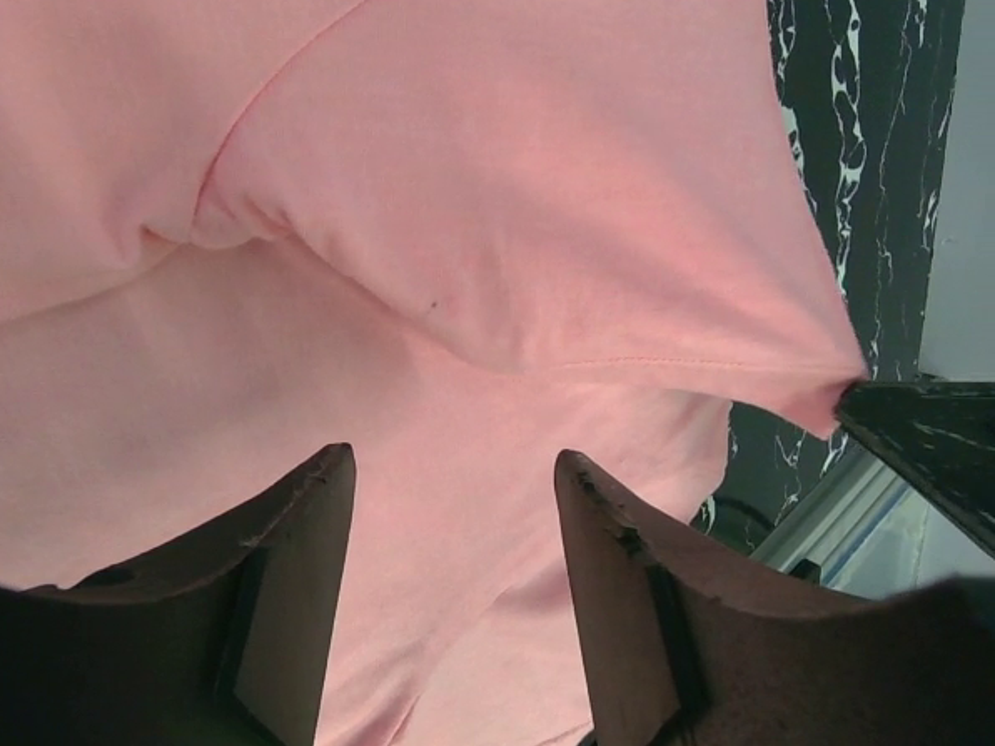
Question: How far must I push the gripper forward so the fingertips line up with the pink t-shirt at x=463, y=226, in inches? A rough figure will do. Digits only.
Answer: 2

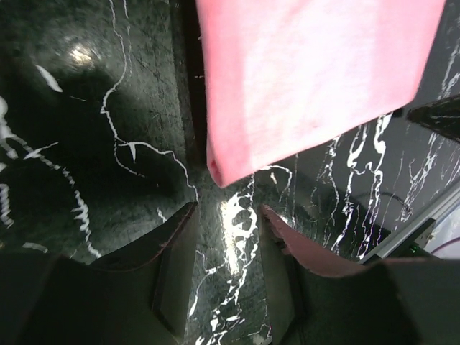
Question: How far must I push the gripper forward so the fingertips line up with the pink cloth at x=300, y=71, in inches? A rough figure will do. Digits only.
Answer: 2

